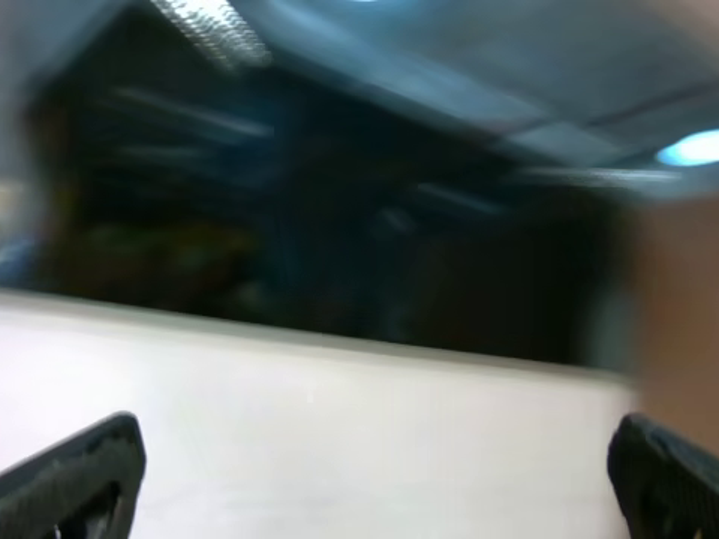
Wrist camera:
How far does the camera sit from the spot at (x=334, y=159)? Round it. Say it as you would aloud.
Eighty-one centimetres.

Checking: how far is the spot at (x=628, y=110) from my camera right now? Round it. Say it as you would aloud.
Seventy-three centimetres.

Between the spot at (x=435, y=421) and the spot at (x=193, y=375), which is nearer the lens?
The spot at (x=193, y=375).

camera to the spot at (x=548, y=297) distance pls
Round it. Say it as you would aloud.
One hundred three centimetres.

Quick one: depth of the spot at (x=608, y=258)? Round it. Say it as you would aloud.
One hundred nine centimetres.

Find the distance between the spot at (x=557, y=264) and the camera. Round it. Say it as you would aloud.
One hundred four centimetres.

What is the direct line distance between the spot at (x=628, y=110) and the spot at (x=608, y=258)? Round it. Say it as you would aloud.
Forty-five centimetres.

